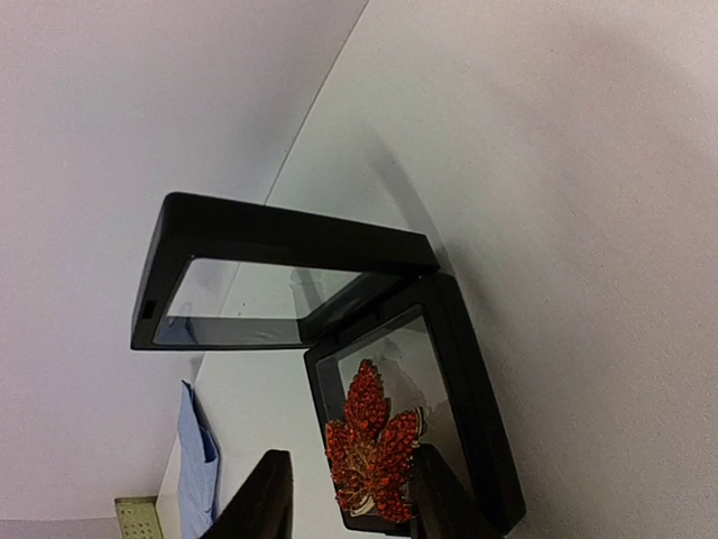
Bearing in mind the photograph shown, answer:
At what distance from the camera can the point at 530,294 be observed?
8.6 cm

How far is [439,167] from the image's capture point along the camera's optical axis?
0.368 feet

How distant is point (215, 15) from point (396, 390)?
0.598 feet

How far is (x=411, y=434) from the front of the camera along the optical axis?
96mm

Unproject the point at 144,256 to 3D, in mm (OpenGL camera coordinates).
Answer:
(-139, 9, -234)

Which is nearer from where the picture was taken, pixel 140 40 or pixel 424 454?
pixel 424 454

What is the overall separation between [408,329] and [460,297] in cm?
1.8

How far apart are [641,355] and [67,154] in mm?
249

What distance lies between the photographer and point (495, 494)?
75 mm

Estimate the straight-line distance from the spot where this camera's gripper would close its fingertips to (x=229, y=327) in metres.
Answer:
0.058

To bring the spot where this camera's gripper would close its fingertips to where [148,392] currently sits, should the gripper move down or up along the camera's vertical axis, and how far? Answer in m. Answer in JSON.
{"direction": "down", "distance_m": 0.074}

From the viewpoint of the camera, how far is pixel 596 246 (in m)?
0.073

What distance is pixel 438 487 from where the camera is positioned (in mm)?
73

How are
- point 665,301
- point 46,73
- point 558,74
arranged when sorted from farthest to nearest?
1. point 46,73
2. point 558,74
3. point 665,301

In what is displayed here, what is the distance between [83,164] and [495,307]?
0.694 feet

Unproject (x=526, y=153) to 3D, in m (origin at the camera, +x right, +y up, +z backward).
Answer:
(0.045, 0.030, -0.089)

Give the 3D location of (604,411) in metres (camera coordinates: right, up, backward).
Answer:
(0.055, -0.031, -0.068)

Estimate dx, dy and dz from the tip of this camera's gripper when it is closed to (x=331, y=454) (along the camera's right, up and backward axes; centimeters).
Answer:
(-0.6, -0.8, -2.3)

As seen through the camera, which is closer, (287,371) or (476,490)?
(476,490)

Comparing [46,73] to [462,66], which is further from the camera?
[46,73]

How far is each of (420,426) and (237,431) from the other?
172 millimetres

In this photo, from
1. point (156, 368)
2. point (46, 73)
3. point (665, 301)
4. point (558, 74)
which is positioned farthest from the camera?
point (156, 368)

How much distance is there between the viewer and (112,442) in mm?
400

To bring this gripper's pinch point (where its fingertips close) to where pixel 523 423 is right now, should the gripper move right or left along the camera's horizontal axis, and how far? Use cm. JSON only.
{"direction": "right", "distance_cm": 4.3}

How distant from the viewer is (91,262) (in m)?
0.218

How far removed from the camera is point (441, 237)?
0.109 m

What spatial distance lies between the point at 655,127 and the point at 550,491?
8.7 centimetres
